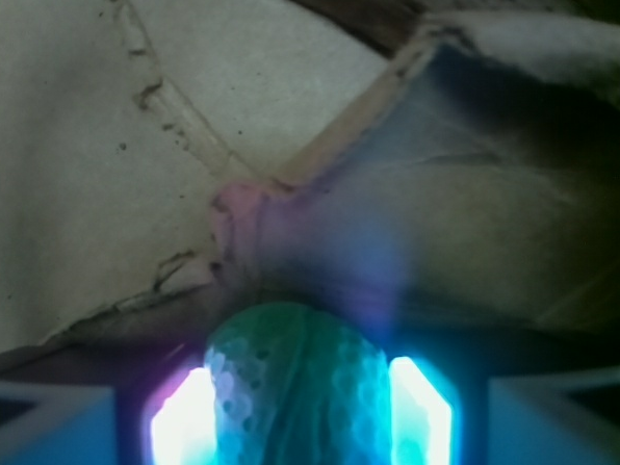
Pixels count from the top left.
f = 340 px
**Question:** Camera-to-point column 367, row 287 range? Answer in centimeters.
**Answer:** 6.2cm

**Question:** What is the distance between the camera and point column 105, row 179? Answer in centimeters.
**Answer:** 6.0cm

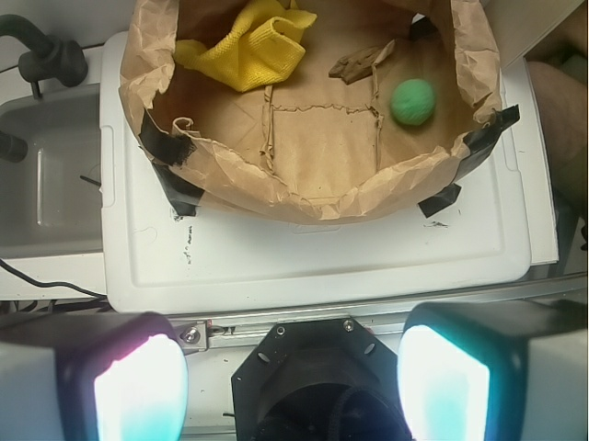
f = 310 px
**Question:** Camera-to-point column 118, row 246 range? Answer in centimeters.
**Answer:** 29.4cm

**Question:** What is the distance between the camera and point column 575, row 242? Answer in centimeters.
**Answer:** 29.8cm

